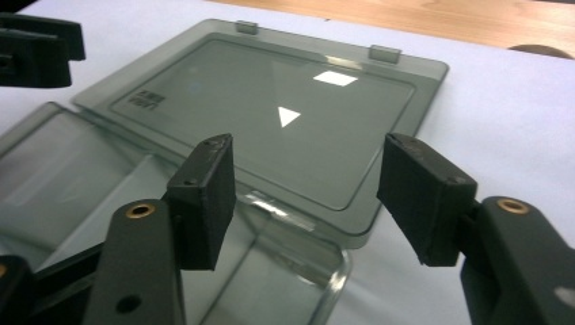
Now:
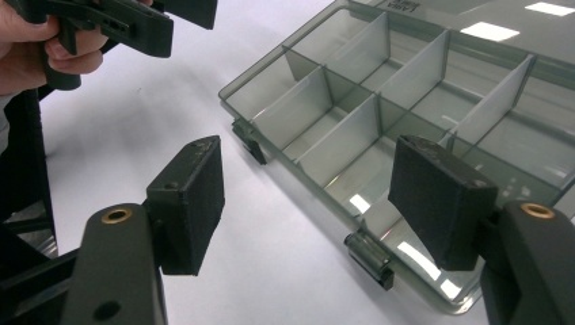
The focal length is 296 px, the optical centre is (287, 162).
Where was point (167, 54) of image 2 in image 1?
moved
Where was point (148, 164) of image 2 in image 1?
out of view
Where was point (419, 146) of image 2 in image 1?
on the gripper
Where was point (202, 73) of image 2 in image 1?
out of view
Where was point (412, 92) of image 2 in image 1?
hidden
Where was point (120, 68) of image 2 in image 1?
out of view
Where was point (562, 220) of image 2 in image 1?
on the gripper
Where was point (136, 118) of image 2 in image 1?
out of view
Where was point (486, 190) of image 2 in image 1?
on the gripper
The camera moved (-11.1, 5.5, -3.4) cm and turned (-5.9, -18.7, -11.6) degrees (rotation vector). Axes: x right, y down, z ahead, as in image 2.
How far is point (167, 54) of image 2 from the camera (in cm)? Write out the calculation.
Same point in image 1: it moved, so can't triangulate
Depth: about 17.4 cm
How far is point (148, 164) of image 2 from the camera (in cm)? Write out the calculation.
Same point in image 1: out of view, so can't triangulate
Depth: about 26.9 cm
